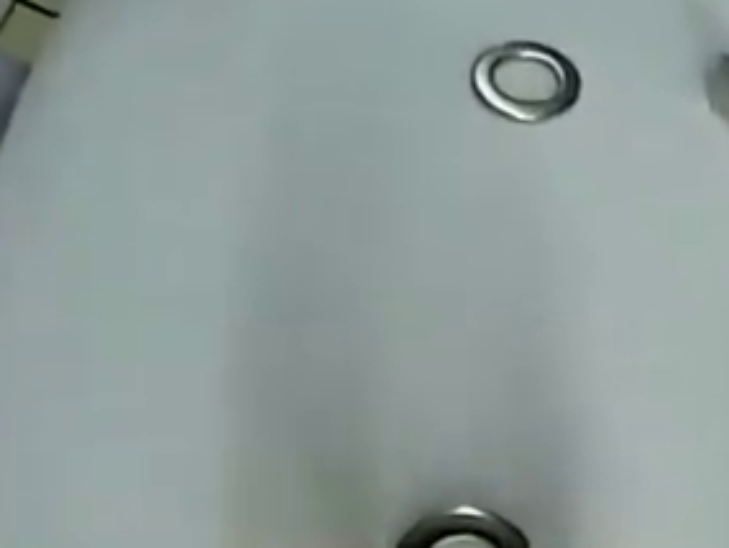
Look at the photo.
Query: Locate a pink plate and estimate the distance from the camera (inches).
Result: I don't see a pink plate.
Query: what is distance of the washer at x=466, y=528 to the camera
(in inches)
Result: Depth: 4.6 inches.
